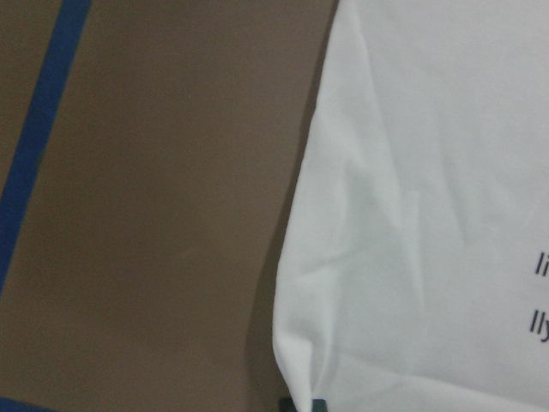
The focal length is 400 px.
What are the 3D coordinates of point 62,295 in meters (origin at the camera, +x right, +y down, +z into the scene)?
(-0.079, 0.033, 0.149)

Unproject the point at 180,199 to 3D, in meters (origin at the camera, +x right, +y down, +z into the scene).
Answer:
(-0.036, -0.003, 0.151)

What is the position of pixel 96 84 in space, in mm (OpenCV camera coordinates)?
(-66, -46, 148)

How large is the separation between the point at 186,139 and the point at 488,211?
0.401ft

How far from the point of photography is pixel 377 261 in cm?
15.7

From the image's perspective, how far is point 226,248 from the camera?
15.2 cm

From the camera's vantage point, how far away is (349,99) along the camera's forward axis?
0.502ft

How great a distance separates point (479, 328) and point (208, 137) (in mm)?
131

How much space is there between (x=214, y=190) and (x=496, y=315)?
0.12 meters

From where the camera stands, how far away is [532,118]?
160 mm

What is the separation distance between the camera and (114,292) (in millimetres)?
150

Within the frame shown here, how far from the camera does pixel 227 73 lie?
15.1 cm

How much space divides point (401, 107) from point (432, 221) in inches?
1.84

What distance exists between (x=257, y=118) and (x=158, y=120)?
3.7 cm

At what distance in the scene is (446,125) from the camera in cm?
15.8

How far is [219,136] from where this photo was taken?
151mm

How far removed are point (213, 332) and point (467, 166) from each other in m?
0.12

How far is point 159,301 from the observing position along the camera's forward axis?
151 mm
